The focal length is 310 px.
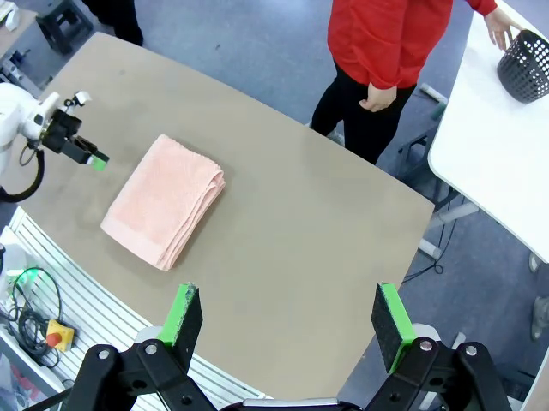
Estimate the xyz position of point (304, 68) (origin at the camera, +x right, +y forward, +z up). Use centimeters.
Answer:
(18.0, 181.4, 89.3)

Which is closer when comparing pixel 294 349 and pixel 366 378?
pixel 294 349

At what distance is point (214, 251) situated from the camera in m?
0.684

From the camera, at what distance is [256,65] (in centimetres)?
180.8

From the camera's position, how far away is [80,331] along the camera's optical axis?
75.8cm

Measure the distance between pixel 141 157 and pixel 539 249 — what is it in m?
1.191

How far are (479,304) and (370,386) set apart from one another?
32.72 inches

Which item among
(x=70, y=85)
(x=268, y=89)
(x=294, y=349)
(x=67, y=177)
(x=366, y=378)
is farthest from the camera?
(x=268, y=89)

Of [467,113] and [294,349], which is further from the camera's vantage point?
[467,113]

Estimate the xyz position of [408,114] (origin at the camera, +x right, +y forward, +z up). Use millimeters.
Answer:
(864, 1822, 624)

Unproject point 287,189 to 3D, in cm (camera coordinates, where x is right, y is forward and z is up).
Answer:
(2.9, 72.1, 4.8)

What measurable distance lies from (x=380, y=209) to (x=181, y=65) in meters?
0.664

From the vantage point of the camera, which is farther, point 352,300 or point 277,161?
point 277,161

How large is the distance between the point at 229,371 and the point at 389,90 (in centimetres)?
74.6

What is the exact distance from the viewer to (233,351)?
2.093 ft

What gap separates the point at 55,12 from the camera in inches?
58.43

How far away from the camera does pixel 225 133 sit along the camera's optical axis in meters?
0.746

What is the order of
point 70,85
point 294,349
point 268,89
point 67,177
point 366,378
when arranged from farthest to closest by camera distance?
1. point 268,89
2. point 366,378
3. point 70,85
4. point 67,177
5. point 294,349

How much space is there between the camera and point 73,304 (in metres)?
0.774

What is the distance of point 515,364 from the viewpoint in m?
1.464

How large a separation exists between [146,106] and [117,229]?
13.86 inches

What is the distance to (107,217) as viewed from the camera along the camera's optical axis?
0.625m

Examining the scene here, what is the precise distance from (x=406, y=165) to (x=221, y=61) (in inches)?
51.42
